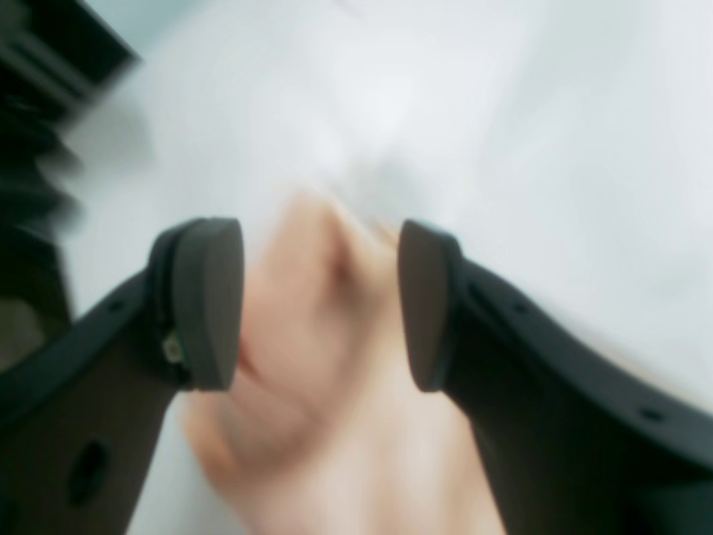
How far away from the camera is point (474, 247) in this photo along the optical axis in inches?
11.82

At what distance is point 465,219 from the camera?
30.9 centimetres

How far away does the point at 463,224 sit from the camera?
308 millimetres

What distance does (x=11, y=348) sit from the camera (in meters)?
0.731

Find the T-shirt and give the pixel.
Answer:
(317, 357)

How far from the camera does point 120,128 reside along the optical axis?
1.461 ft
